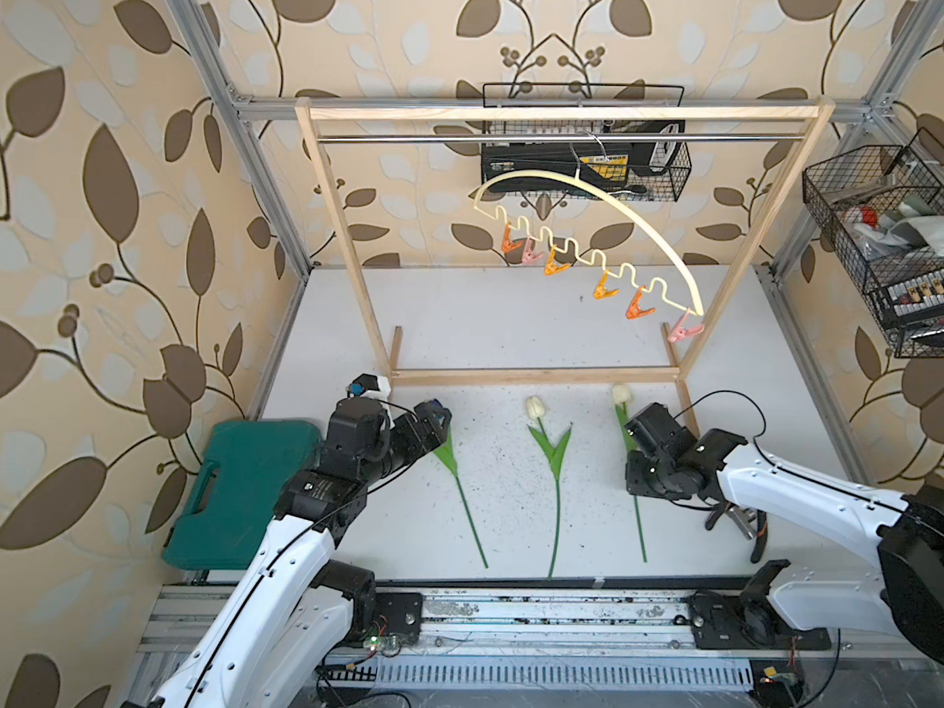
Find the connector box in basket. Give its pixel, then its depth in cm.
(906, 296), 71.1 cm
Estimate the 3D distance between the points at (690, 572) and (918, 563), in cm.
44.4
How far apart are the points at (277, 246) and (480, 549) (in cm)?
81.1
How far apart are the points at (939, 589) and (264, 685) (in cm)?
63.2
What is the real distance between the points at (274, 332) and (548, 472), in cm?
70.9
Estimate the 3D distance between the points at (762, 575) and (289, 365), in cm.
95.1
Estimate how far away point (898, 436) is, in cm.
88.9
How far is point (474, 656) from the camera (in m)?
0.729
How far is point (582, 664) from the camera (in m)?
0.723
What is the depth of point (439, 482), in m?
0.901
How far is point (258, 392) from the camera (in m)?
1.073
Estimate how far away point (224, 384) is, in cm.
95.8
